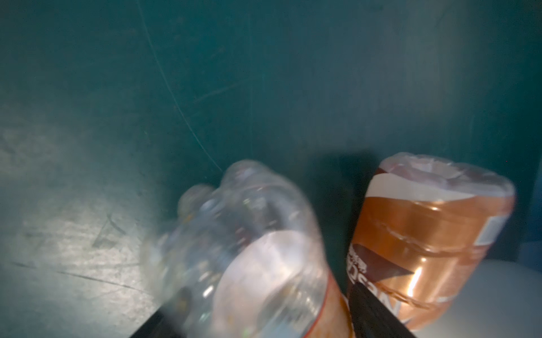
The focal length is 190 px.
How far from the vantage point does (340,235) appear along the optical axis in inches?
5.64

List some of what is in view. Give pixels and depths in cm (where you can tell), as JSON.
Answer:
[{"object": "clear bottle", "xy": [257, 248]}, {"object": "brown-labelled bottle", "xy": [425, 234], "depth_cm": 8.5}]

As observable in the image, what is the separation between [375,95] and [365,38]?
0.102 feet

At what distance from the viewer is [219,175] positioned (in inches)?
3.94

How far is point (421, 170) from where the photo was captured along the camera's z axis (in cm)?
9.3

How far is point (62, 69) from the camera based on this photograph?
7.0cm

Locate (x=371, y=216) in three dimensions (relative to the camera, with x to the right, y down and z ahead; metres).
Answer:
(0.056, 0.017, 0.102)

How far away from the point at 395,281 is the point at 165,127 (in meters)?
0.13

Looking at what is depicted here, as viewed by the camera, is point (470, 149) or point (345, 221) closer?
point (345, 221)

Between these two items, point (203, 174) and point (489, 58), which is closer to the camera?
point (203, 174)

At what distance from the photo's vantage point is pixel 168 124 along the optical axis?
0.09 meters

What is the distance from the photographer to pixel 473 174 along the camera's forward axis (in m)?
0.09

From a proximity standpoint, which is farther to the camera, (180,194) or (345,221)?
(345,221)

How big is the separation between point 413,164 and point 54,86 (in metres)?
0.16

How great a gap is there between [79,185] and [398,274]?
0.499ft

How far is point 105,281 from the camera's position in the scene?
0.10 metres

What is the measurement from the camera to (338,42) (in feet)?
0.34

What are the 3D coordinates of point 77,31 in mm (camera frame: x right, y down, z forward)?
(-69, -52, 69)
